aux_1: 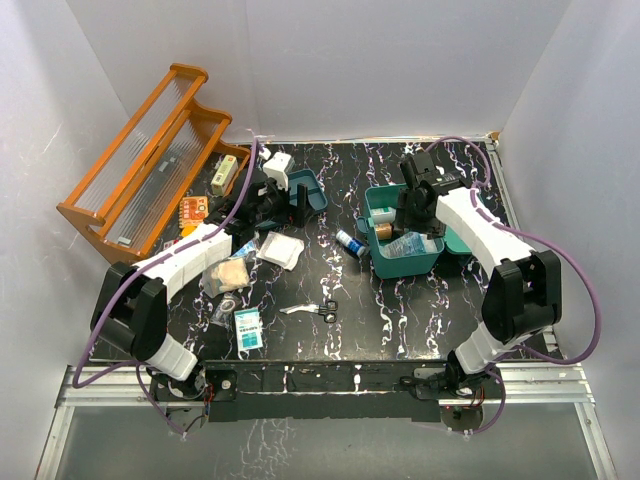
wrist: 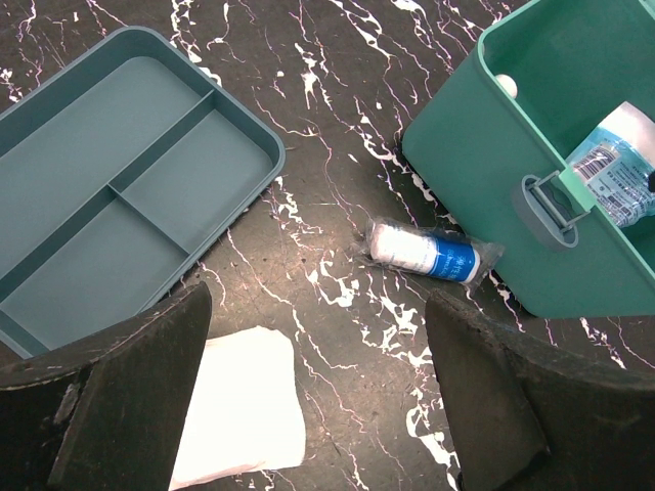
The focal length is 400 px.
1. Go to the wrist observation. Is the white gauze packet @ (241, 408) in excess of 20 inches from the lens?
No
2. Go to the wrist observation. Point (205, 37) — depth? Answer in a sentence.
It's about 13.1 inches away.
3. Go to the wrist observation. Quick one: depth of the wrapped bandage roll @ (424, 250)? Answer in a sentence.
The wrapped bandage roll @ (424, 250) sits about 11.9 inches away.
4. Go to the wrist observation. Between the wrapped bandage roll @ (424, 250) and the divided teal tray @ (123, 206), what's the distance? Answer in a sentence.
It comes to 8.8 inches.
